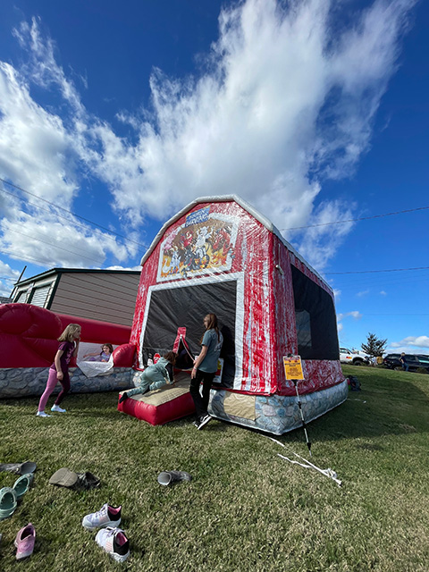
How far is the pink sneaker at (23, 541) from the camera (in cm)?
149.7
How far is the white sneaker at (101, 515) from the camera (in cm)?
175.1
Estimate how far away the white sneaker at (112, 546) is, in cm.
154.5
